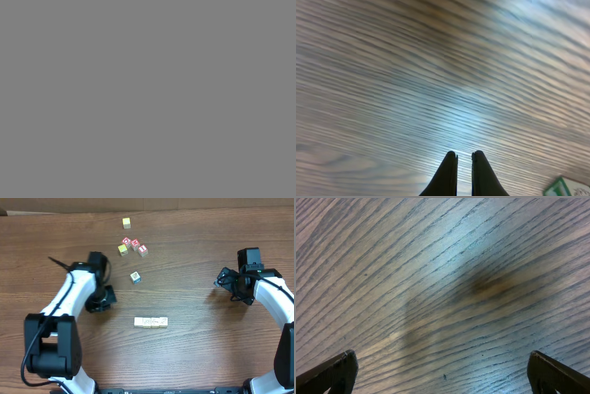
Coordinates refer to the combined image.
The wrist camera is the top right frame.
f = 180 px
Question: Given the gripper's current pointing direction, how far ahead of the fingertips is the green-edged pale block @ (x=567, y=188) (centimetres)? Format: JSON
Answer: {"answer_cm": 3.6}

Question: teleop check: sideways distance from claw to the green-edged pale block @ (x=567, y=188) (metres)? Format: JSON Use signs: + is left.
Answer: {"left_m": -0.095}

